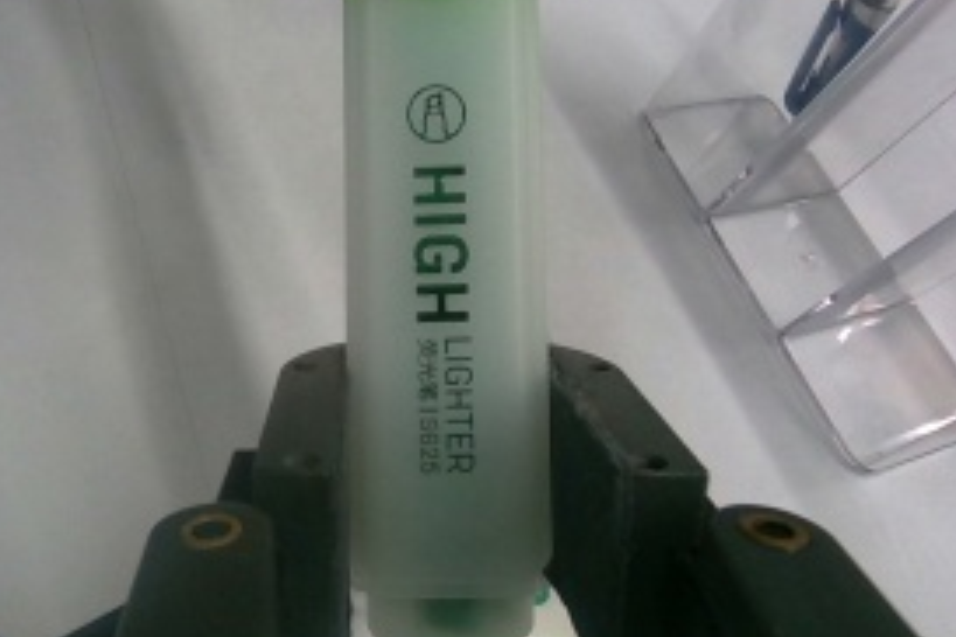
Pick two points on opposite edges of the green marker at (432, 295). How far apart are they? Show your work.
Physical span ≈ 2.3 cm
Endpoints: (347, 296), (539, 295)
Span in pixels = sqrt((539 - 347)^2 + (296 - 295)^2) = 192 px
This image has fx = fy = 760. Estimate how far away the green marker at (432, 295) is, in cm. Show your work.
Depth = focal length * physical span / span in pixels = 760 * 2.3 / 192 = 9.1 cm
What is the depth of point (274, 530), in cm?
7.2
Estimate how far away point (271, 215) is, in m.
0.192
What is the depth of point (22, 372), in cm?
16.0
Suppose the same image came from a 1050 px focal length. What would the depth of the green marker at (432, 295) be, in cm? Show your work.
Depth = focal length * physical span / span in pixels = 1050 * 2.3 / 192 = 12.6 cm
